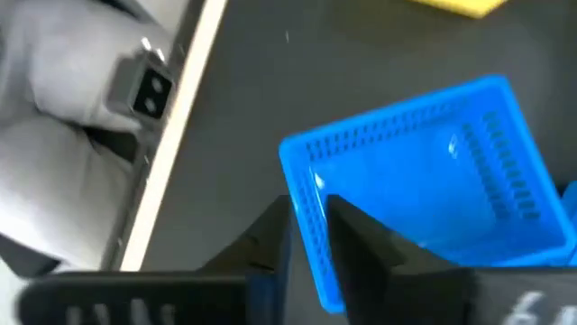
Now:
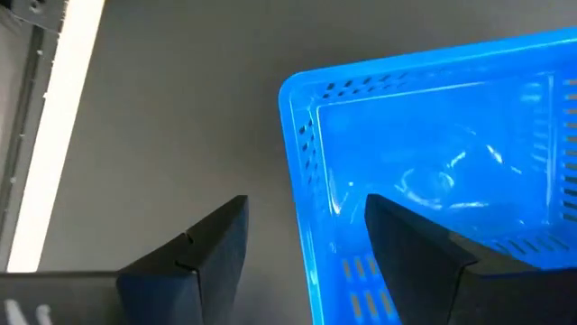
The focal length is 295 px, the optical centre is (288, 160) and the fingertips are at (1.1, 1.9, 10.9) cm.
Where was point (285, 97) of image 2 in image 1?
[284, 154]
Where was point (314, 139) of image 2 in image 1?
[310, 188]
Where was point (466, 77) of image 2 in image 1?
[400, 130]
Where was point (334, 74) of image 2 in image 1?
[315, 136]
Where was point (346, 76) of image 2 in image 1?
[321, 135]
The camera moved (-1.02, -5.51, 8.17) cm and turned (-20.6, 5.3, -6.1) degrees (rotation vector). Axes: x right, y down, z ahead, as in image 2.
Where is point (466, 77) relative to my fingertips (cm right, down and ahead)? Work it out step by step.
In image 1: (400, 130)
Lens distortion: small
With the camera's turn undone = (400, 130) rotated by (20.6, -5.3, 6.1) degrees = (388, 29)
Shift in x = 388 - 466 = -78 px
Pixels from centre = 388 - 288 = 100 px
Depth = (focal length * move right - pixels from centre * move ahead) / shift = (295 * (-1.02) - 100 * 8.17) / (-78) = (-300.9 - 817) / (-78) = -1117.9 / (-78) = 14.3 cm
Right of the camera = (x - centre x) * depth / focal length = (466 - 288) * 14.3 / 295 = 8.6 cm
Down from the camera = (y - centre y) * depth / focal length = (77 - 160) * 14.3 / 295 = -4.0 cm
From the fingertips = (right, down, depth) - fingertips = (8.6, -4.0, 14.3) - (1.1, 1.9, 10.9) = (7.5, -5.9, 3.4) cm
Between the fingers? no
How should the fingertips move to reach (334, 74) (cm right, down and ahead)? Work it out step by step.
In image 1: (315, 136)
Lens distortion: small
With the camera's turn undone = (315, 136) rotated by (20.6, -5.3, 6.1) degrees = (297, 23)
Shift in y = 23 - 74 = -51 px
Pixels from centre = 23 - 160 = -137 px
Depth = (focal length * move down - pixels from centre * move ahead) / shift = (295 * (-5.51) - (-137) * 8.17) / (-51) = (-1625.45 - (-1119.29)) / (-51) = -506.16 / (-51) = 9.9 cm
Right of the camera = (x - centre x) * depth / focal length = (334 - 288) * 9.9 / 295 = 1.5 cm
Down from the camera = (y - centre y) * depth / focal length = (74 - 160) * 9.9 / 295 = -2.9 cm
From the fingertips = (right, down, depth) - fingertips = (1.5, -2.9, 9.9) - (1.1, 1.9, 10.9) = (0.4, -4.8, -1.0) cm
Between the fingers? no
